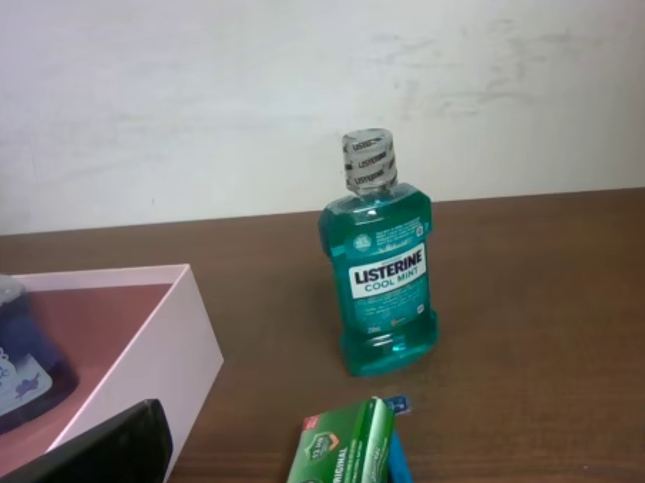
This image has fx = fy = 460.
(1) how far left or right do the fingers have to go to be in line with the listerine mouthwash bottle at (376, 221)
[centimeters] No need to be exact.
Solution: left 1
(2) how far the soap bottle at (6, 375) from gripper fingers
[centimeters] No need to be exact.
Solution: 34
(3) What advance is still needed to bring the fingertips level with the listerine mouthwash bottle at (376, 221) (centimeters)? No need to be exact.
Solution: 20
